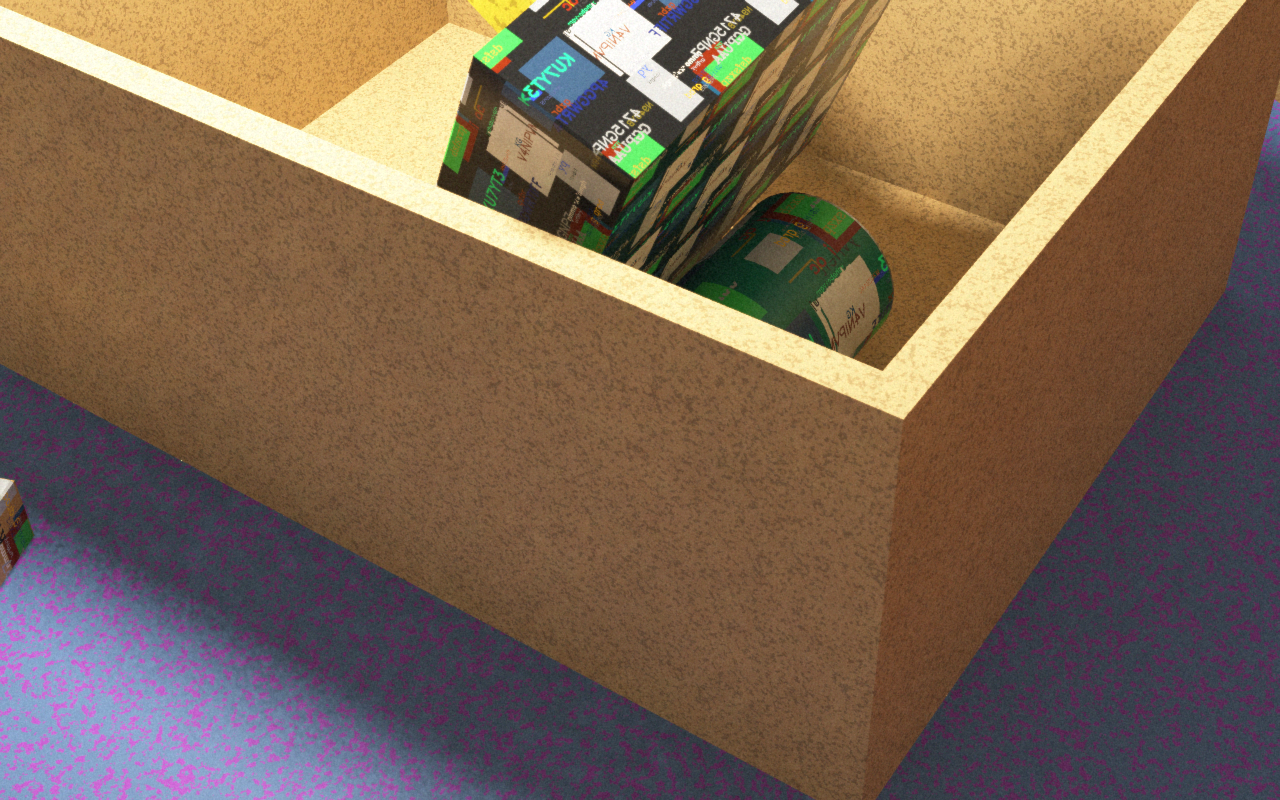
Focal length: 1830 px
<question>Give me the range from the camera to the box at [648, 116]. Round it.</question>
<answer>49 cm</answer>
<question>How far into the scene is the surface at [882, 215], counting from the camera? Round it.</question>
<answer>77 cm</answer>
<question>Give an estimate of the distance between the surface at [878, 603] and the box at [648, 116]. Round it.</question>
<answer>14 cm</answer>
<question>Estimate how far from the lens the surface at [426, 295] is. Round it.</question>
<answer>52 cm</answer>
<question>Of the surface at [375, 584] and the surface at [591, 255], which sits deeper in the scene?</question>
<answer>the surface at [375, 584]</answer>
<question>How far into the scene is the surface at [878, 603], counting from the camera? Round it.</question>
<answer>49 cm</answer>
